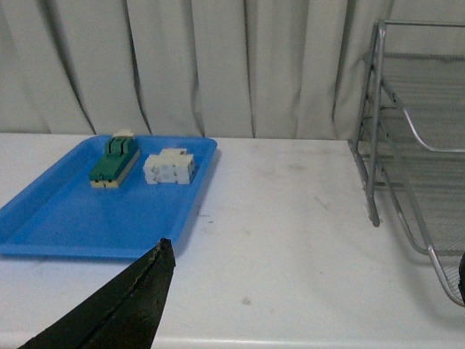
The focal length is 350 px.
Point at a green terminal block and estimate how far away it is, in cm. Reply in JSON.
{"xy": [114, 161], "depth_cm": 62.1}
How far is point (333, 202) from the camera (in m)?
0.57
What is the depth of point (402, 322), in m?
0.39
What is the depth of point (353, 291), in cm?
42.1
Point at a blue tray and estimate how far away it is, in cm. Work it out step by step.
Pixel: (50, 229)
Opposite edges: (17, 194), (196, 199)
Size in pixels = √((196 − 17)² + (199 − 194)²) = 179 px
True size ≈ 27.6 cm
Distance = focal length × true size / size in pixels = 350 × 27.6 / 179 = 54.0 cm
